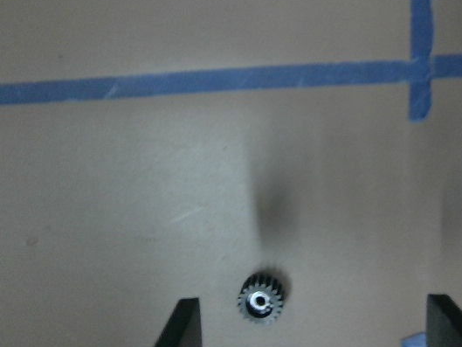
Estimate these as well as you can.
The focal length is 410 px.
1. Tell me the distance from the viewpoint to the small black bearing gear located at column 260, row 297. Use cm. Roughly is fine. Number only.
19
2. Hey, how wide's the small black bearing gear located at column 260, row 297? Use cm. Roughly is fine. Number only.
2
